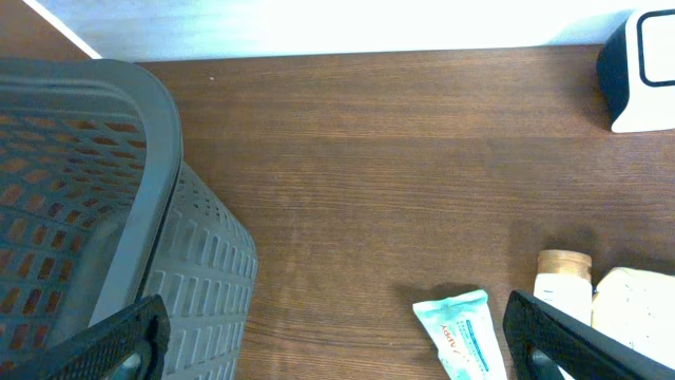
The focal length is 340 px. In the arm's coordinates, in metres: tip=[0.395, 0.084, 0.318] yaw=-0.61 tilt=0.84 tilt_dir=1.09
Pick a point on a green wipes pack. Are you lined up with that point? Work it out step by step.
Green wipes pack: at (456, 320)
Going straight down, the gripper lands at: (377, 321)
Offset right in the image ≈ 0.083 m
Offset up in the image ≈ 0.001 m
Image right, in the arm's axes = (cos(yaw), sin(yaw)) = (cos(-0.61), sin(-0.61)) = (0.820, -0.573)
Image up, in the arm's axes = (-sin(yaw), cos(yaw)) = (0.573, 0.820)
Move = offset right × image right + offset up × image up = 0.083 × (0.820, -0.573) + 0.001 × (0.573, 0.820) = (0.069, -0.047) m
New position = tip + move = (0.395, 0.084) + (0.069, -0.047) = (0.464, 0.037) m
Length of the move = √(0.069² + (-0.047)²) = 0.083 m
Lined up (within 0.02 m)? 0.083 ≥ 0.02, so no
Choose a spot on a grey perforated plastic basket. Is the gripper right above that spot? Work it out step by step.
Grey perforated plastic basket: at (95, 132)
Going straight down, the gripper lands at: (377, 321)
Offset right in the image ≈ -0.206 m
Offset up in the image ≈ 0.134 m
Image right, in the arm's axes = (cos(yaw), sin(yaw)) = (cos(-0.61), sin(-0.61)) = (0.820, -0.573)
Image up, in the arm's axes = (-sin(yaw), cos(yaw)) = (0.573, 0.820)
Move = offset right × image right + offset up × image up = -0.206 × (0.820, -0.573) + 0.134 × (0.573, 0.820) = (-0.092, 0.228) m
New position = tip + move = (0.395, 0.084) + (-0.092, 0.228) = (0.303, 0.312) m
Length of the move = √((-0.092)² + 0.228²) = 0.246 m
Lined up (within 0.02 m)? 0.246 ≥ 0.02, so no
